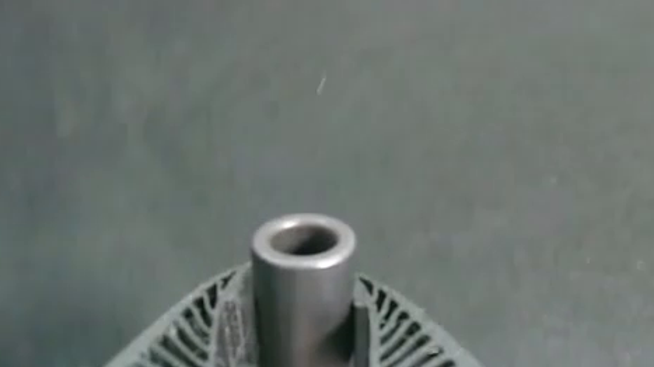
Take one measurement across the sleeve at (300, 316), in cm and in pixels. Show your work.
True span ≈ 1.8 cm
Edges: (255, 316), (349, 316)
Apparent span = 349 − 255 = 94 px
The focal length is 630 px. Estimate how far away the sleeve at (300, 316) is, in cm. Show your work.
Depth = focal length × true span / apparent span = 630 × 1.8 / 94 = 12.1 cm
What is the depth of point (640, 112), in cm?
27.0
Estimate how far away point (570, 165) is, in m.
0.246
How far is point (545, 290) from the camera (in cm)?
21.7
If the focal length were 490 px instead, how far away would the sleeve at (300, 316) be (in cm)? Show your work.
Depth = focal length × true span / apparent span = 490 × 1.8 / 94 = 9.4 cm
